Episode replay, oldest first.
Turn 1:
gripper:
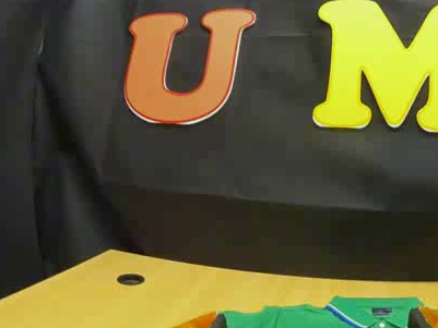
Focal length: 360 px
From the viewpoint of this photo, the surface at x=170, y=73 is 0.73 metres away.
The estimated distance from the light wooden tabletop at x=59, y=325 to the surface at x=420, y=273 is 0.67 metres.
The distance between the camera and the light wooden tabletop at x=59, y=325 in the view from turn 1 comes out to 0.43 metres.
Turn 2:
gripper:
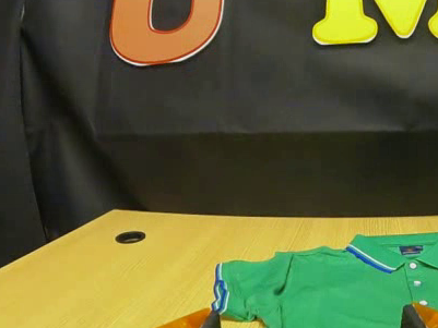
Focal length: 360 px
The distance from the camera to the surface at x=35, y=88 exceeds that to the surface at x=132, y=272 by 0.30 metres.
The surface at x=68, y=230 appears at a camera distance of 0.81 metres.
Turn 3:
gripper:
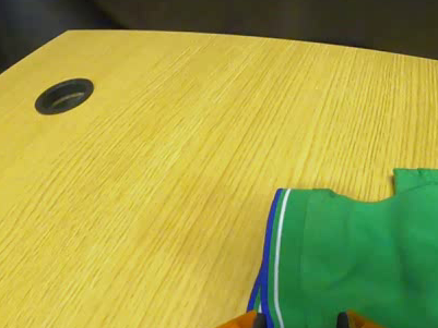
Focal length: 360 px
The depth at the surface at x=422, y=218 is 0.15 metres.
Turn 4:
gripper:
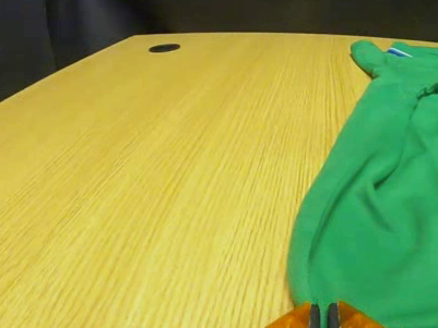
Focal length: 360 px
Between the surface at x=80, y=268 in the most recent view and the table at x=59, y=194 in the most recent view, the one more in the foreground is the surface at x=80, y=268 in the most recent view.
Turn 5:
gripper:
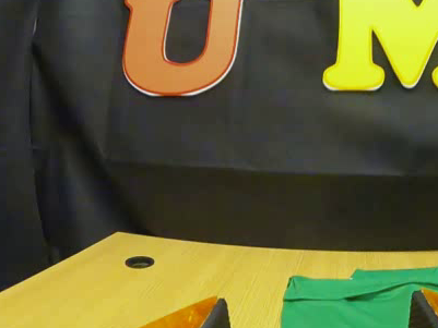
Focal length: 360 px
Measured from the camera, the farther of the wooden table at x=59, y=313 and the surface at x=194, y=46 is the surface at x=194, y=46.
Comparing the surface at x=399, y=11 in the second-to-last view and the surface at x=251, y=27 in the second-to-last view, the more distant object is the surface at x=251, y=27 in the second-to-last view.
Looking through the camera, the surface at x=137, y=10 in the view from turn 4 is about 0.63 metres away.
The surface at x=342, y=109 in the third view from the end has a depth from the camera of 0.24 metres.
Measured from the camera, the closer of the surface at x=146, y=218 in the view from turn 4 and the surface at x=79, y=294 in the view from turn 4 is the surface at x=79, y=294 in the view from turn 4.
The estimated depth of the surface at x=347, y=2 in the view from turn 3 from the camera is 0.25 metres.
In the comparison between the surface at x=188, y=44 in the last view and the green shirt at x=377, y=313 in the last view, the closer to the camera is the green shirt at x=377, y=313 in the last view.
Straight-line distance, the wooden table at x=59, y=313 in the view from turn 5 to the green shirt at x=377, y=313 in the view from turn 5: 0.45 metres.
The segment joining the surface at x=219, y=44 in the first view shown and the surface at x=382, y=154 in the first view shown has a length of 0.42 metres.
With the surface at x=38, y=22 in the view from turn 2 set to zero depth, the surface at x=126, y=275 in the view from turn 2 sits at -0.26 metres.
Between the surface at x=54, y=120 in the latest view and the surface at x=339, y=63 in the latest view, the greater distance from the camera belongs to the surface at x=54, y=120 in the latest view.
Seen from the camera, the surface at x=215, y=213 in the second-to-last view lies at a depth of 0.22 metres.
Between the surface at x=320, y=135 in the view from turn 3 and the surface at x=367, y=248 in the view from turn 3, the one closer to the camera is the surface at x=367, y=248 in the view from turn 3.
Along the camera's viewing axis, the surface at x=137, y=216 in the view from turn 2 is 0.71 metres out.
